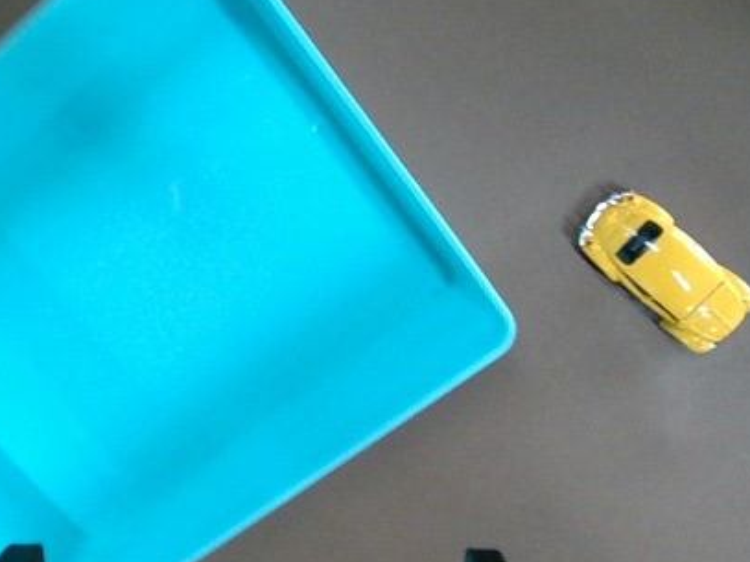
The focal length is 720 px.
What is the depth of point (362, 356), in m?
0.432
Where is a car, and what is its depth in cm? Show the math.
Pixel: (671, 271)
Endpoints: (595, 208), (732, 331)
Apparent size = sqrt((732 - 595)**2 + (331 - 208)**2) = 184 px
True size ~ 10.5 cm
Distance = focal length * true size / apparent size = 720 * 10.5 / 184 = 41.1 cm
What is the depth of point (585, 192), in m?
0.406
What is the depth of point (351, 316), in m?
0.430
